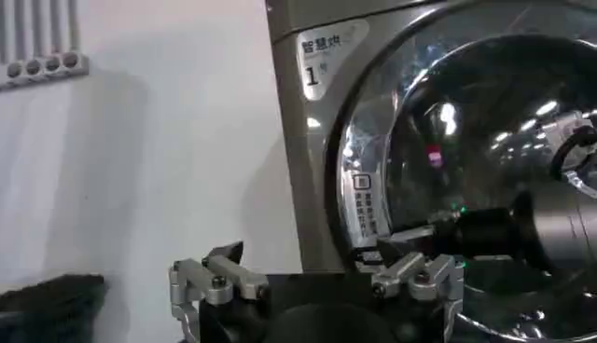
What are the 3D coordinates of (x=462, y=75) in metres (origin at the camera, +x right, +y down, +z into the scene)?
(0.260, -0.160, 0.488)

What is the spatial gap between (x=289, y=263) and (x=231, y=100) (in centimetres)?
72.9

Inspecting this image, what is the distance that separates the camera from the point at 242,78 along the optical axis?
133.4 cm

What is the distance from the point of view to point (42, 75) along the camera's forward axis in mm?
1399

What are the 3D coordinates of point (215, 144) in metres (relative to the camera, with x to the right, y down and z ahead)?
(-0.360, -0.130, 1.317)

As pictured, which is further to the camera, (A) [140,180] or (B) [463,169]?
(A) [140,180]

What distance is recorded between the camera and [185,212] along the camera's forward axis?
4.258 ft

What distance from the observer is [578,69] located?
18.44 inches

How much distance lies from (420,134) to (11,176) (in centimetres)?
176.4

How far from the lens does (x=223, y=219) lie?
1.278 m

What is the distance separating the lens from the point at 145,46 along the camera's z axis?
1.402 meters

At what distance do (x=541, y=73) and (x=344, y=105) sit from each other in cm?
31.4

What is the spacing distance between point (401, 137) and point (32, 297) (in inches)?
51.73

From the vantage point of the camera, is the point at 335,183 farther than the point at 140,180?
No

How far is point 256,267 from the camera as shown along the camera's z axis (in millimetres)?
1242

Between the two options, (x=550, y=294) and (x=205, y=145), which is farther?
(x=205, y=145)

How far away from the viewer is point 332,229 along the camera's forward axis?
1.589 feet

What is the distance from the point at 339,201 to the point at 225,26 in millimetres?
1219

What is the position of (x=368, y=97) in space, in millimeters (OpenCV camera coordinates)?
(110, -123, 487)

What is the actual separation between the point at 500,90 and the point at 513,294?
31.6 centimetres

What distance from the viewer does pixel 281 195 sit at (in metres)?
1.266
